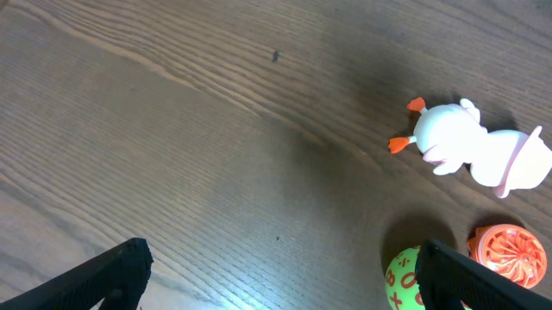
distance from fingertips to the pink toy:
23.4 centimeters.
